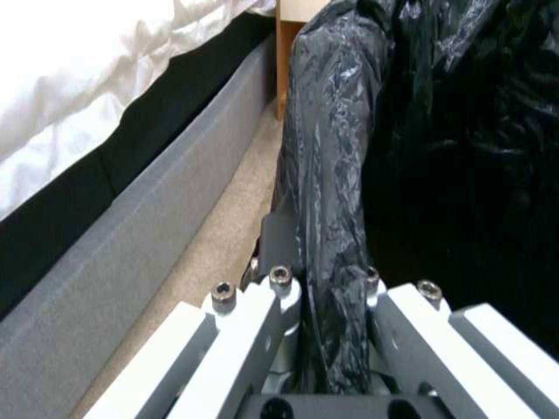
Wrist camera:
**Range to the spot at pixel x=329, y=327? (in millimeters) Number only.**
88

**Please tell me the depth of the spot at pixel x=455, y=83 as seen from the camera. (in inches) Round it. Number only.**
6

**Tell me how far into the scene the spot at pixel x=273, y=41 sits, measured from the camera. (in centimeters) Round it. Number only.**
107

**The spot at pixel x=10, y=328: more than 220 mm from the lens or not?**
yes

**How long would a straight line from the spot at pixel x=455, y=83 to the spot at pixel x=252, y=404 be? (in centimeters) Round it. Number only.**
17

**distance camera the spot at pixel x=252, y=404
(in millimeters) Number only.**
62

